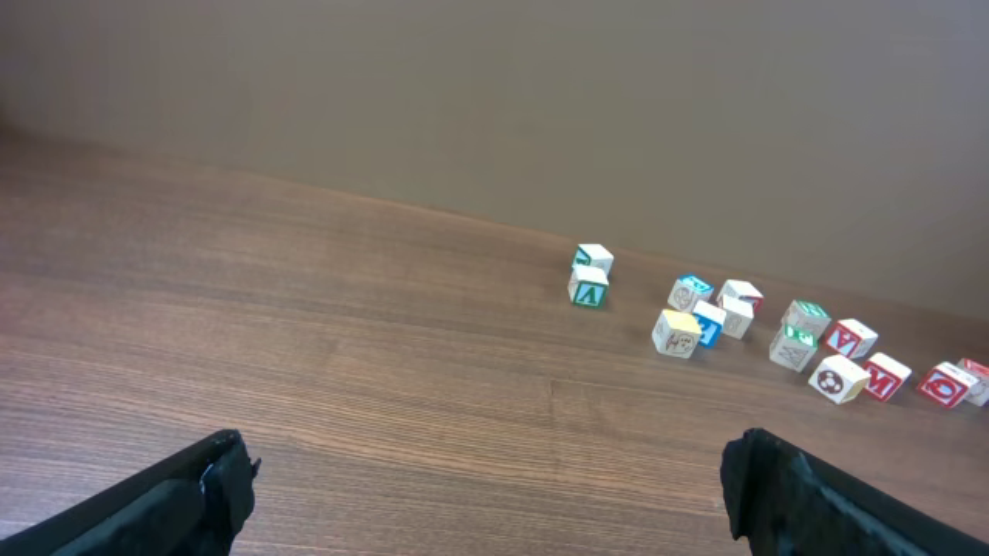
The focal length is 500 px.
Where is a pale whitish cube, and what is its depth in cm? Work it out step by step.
Location: (839, 379)
Opposite edges: (828, 396), (851, 361)
Size in the image = sqrt((851 - 828)^2 + (396 - 361)^2) = 42 px
True size ≈ 3.8 cm
Distance = focal length * true size / size in the image = 500 * 3.8 / 42 = 45.2 cm
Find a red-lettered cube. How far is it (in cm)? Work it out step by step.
Location: (946, 385)
Opposite edges: (936, 402), (957, 368)
Size in the image = sqrt((957 - 936)^2 + (402 - 368)^2) = 40 px
True size ≈ 3.8 cm
Distance = focal length * true size / size in the image = 500 * 3.8 / 40 = 47.5 cm
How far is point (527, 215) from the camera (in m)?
0.630
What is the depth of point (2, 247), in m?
0.390
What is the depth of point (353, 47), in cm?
53.5
